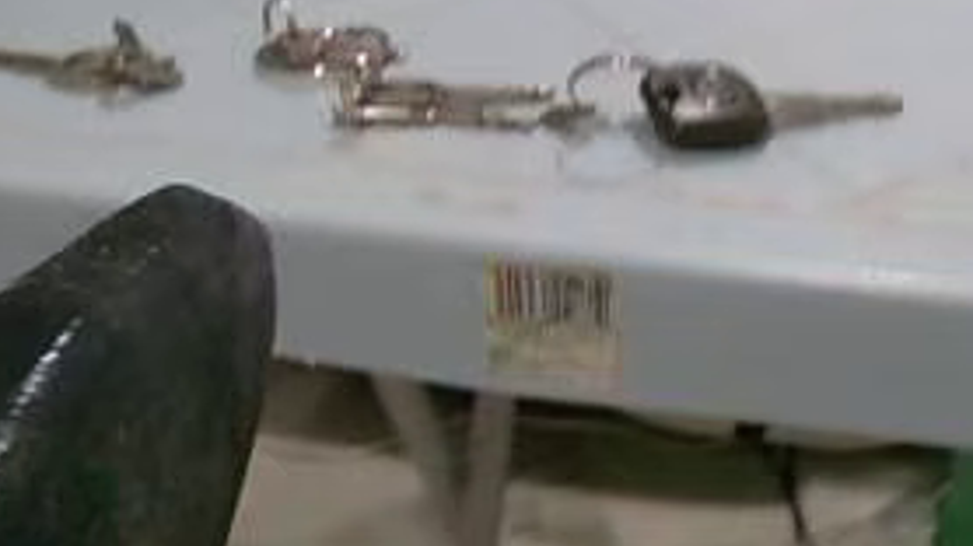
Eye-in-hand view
- A box must be placed so both the small tag at <547, 316> and the dark key fob are to its right in the image. Which one should it sit just beside, the dark key fob or the small tag at <547, 316>?
- the small tag
- Suppose I rotate this shot 90° clockwise to make it portrait. Will the dark key fob sit higher or lower in the frame than the small tag at <547, 316>?
- lower
